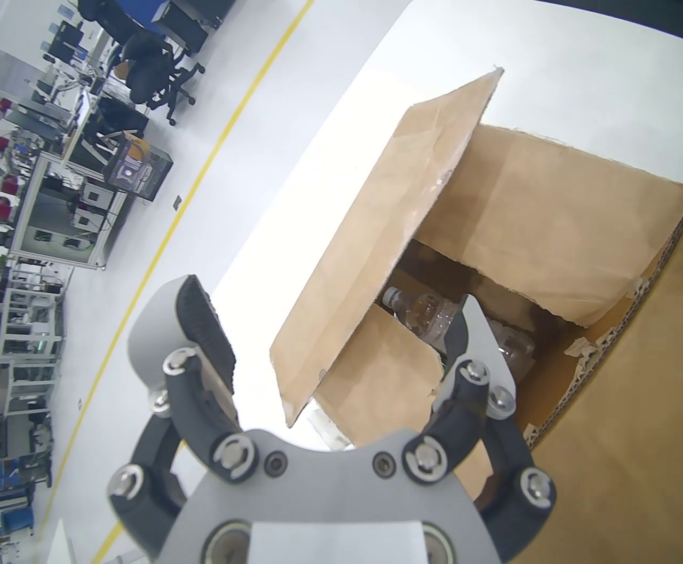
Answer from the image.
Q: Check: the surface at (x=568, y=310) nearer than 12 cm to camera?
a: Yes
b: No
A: b
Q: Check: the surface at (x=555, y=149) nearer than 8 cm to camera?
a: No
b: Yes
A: a
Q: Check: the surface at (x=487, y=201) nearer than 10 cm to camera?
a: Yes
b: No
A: b
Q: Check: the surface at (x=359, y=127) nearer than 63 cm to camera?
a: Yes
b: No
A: a
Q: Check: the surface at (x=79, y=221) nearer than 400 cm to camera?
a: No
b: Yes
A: b
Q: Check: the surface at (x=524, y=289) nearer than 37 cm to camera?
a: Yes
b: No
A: a
